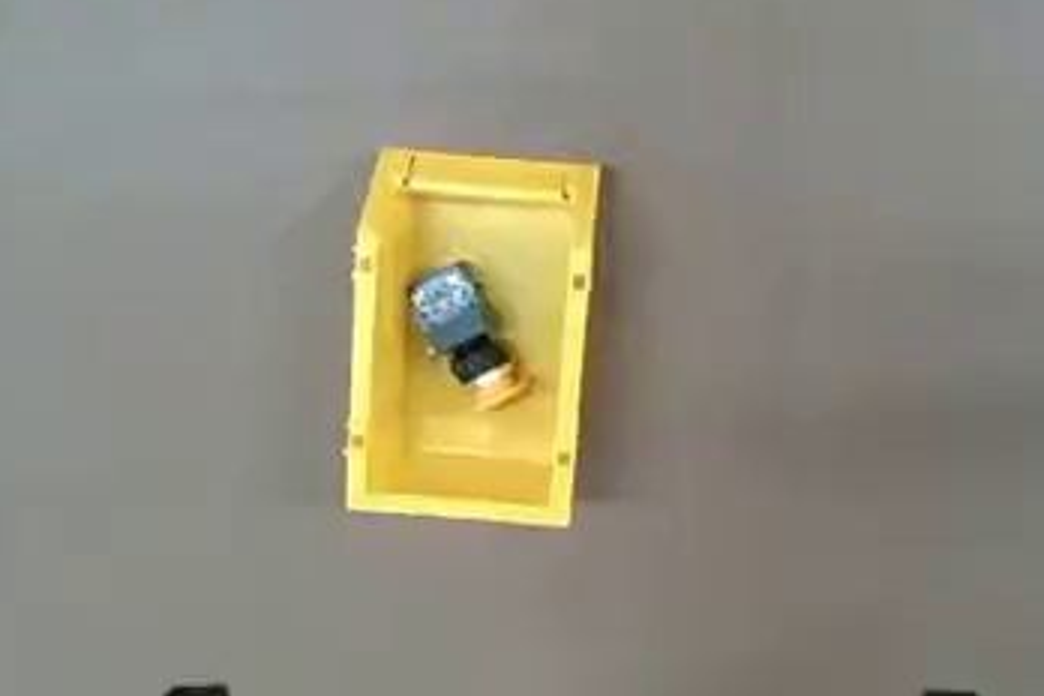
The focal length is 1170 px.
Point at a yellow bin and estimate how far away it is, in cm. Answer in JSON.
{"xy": [430, 451], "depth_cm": 64.6}
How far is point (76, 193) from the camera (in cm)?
63.2
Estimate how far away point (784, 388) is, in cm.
65.4
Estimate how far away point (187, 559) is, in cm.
66.5
